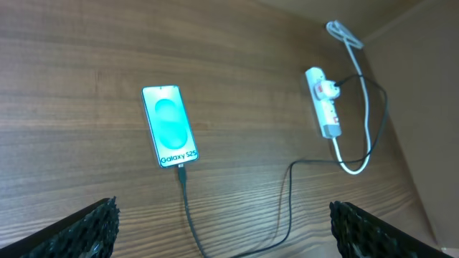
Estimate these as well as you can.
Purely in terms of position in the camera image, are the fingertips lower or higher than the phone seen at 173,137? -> Lower.
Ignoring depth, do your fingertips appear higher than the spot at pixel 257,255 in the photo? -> Yes.
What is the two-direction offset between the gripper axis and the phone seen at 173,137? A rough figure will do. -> 0.10 m left; 0.12 m down.
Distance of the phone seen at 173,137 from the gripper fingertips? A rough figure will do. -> 0.32 m.
